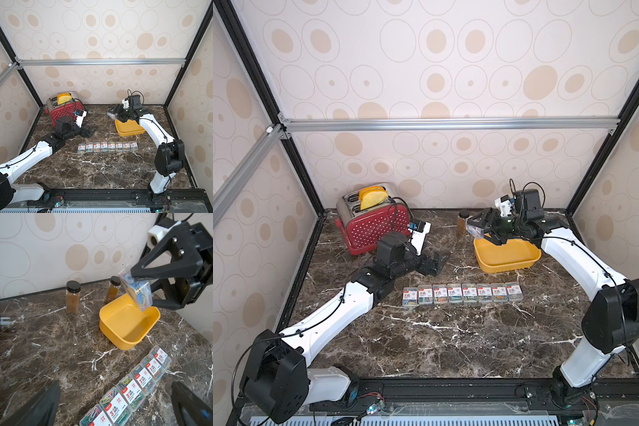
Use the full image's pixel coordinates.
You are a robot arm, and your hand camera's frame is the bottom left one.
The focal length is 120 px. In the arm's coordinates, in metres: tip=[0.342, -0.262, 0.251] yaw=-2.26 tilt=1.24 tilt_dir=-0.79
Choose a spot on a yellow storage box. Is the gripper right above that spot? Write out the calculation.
Yellow storage box: pixel (123, 342)
Spot straight below the gripper: (85, 420)
Offset right in the image ~ 0.078 m
Offset up in the image ~ 0.167 m
Image right, in the arm's axes = (cos(yaw), sin(yaw)) = (cos(-2.26), sin(-2.26)) = (-0.636, -0.772)
Image up, in the arm's axes = (-sin(yaw), cos(yaw)) = (0.772, -0.636)
Move = offset right * image right + offset up * image up = 0.078 * (-0.636, -0.772) + 0.167 * (0.772, -0.636) = (0.079, -0.166) m
Goal = tip + move = (0.342, -0.262) + (0.079, -0.166) = (0.421, -0.428) m
Distance to move = sqrt(0.079**2 + (-0.166)**2) = 0.184 m
Lined up (within 0.02 m)? 0.184 >= 0.02, so no
